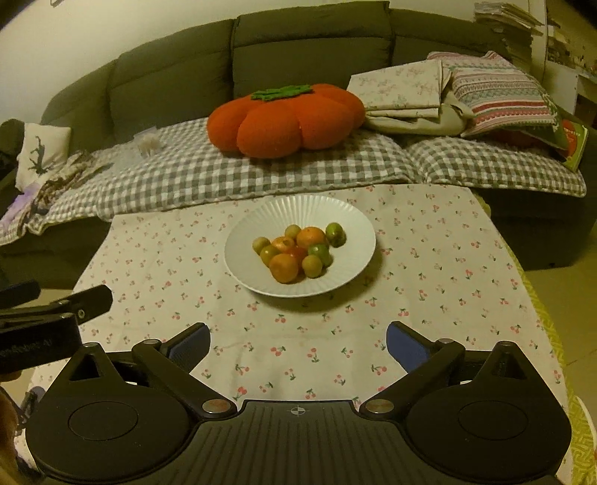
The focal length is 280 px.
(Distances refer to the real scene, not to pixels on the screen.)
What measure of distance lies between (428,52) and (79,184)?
131.5 cm

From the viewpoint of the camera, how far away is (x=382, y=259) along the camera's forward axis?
395 mm

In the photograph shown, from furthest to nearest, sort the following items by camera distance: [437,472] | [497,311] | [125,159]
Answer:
1. [125,159]
2. [497,311]
3. [437,472]

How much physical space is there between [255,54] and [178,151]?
0.530 metres

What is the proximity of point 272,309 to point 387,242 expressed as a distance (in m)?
0.204

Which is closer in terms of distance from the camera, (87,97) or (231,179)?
(231,179)

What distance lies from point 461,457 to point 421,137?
742 millimetres

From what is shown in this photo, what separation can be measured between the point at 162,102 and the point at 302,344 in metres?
1.062

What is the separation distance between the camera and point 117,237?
0.520m

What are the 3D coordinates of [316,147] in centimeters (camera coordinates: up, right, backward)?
(22.1, 3.3, -52.3)

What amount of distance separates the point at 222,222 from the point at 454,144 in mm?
551

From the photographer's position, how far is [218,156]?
57.5 cm

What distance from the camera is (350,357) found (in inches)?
11.49

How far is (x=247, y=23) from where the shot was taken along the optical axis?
77.4cm

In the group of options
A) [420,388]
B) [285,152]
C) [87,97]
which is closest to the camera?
[420,388]

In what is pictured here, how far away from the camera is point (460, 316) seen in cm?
30.6

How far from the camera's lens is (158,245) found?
18.90 inches

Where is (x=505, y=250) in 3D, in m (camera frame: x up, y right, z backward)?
(0.012, 0.330, -0.359)

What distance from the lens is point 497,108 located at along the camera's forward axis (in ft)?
1.576

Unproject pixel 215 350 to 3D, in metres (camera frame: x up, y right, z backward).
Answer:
(-0.112, -0.102, -0.315)

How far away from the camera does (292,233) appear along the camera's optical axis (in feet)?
1.366

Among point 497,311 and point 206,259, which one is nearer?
point 497,311

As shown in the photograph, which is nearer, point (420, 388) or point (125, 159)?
point (420, 388)
